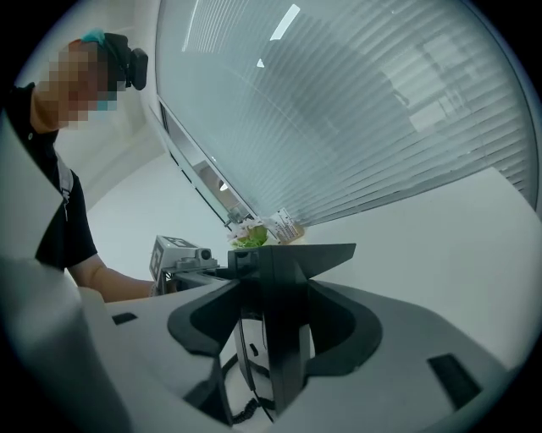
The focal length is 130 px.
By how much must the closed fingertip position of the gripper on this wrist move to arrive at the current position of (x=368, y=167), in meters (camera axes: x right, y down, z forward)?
(0.254, -0.177, 0.163)

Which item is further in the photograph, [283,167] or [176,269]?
[283,167]

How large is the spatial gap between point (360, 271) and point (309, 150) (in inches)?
13.49

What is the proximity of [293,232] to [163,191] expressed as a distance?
181.4 cm

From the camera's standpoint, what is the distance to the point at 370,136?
221 millimetres

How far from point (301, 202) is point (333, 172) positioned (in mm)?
195

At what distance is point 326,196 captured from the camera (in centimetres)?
41.8

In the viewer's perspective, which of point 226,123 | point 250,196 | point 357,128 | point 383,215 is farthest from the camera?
point 250,196

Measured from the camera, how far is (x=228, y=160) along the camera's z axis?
0.645 metres

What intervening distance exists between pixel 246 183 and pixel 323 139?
0.468 m

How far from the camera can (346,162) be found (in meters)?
0.302

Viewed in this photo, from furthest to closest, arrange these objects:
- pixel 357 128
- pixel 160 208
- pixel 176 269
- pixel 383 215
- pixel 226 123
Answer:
pixel 160 208
pixel 226 123
pixel 383 215
pixel 357 128
pixel 176 269

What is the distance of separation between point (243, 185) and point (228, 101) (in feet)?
1.385

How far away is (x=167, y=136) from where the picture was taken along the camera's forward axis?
72.8cm

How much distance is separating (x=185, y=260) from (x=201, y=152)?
2.759ft

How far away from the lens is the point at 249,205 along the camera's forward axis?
30.84 inches

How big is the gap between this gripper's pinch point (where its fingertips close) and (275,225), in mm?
430

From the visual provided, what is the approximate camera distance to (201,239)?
1.496m

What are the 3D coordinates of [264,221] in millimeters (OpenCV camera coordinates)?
(-28, 20, 500)

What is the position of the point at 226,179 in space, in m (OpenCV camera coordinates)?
(-0.289, -0.233, 0.774)

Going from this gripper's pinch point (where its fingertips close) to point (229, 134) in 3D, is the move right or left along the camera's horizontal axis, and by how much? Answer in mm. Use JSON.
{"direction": "left", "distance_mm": 189}

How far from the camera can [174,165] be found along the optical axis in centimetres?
148.9

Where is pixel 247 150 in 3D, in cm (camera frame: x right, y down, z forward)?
(-10.4, -28.5, 50.9)

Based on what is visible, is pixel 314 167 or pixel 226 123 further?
pixel 226 123

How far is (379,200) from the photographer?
293 mm

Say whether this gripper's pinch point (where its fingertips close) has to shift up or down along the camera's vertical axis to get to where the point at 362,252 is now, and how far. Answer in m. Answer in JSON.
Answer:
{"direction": "down", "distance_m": 0.027}

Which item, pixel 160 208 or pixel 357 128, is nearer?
pixel 357 128
